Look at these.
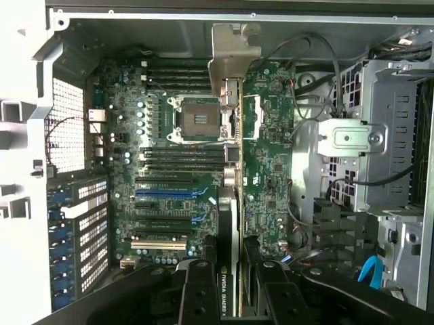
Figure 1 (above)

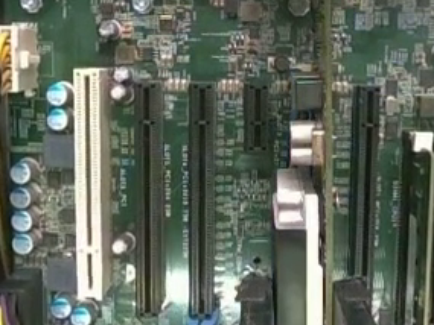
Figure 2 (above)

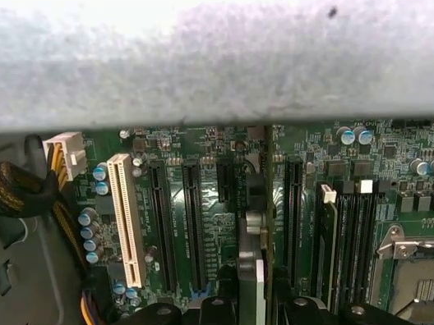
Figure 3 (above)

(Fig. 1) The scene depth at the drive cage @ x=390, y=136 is 13.5 inches.
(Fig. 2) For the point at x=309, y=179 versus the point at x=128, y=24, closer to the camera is the point at x=309, y=179.
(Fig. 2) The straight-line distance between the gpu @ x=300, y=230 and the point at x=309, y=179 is 0.7 inches.
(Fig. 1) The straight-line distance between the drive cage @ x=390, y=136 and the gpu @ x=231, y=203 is 11.8 inches.
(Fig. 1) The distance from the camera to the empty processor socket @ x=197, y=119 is 16.2 inches.
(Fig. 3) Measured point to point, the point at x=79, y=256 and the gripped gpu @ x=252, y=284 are 5.1 inches apart.
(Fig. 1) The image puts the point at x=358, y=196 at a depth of 13.7 inches.
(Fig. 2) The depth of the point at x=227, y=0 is 8.7 inches.
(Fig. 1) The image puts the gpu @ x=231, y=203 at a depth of 5.7 inches.
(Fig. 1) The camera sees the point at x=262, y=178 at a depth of 16.6 inches.
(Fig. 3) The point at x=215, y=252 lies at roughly 8.4 inches from the camera.
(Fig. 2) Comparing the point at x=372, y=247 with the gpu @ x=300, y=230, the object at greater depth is the point at x=372, y=247.
